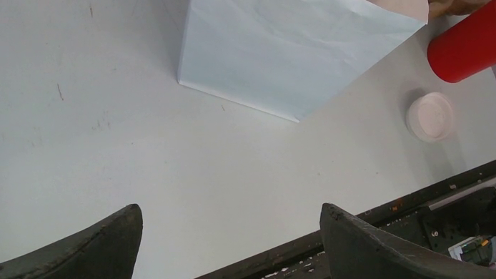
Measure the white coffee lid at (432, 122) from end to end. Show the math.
Real span ~ 9.0 cm
Edge pixels: (420, 97), (441, 139)
Span in pixels = sqrt((441 - 420)**2 + (139 - 97)**2) = 47 px
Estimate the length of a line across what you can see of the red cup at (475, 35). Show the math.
Real span ~ 9.7 cm
Edge pixels: (467, 18), (489, 66)
Span in pixels = sqrt((489 - 467)**2 + (66 - 18)**2) = 53 px
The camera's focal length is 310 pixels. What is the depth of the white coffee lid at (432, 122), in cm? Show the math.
Distance = focal length * real span / span in pixels = 310 * 9.0 / 47 = 59.4 cm
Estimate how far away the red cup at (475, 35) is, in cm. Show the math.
Distance = focal length * real span / span in pixels = 310 * 9.7 / 53 = 56.7 cm
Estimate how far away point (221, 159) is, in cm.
48.4
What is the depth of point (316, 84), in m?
0.40
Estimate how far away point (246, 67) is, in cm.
39.4
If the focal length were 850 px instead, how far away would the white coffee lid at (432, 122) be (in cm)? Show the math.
Distance = focal length * real span / span in pixels = 850 * 9.0 / 47 = 162.8 cm
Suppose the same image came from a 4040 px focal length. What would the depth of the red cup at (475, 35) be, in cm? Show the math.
Distance = focal length * real span / span in pixels = 4040 * 9.7 / 53 = 739.4 cm
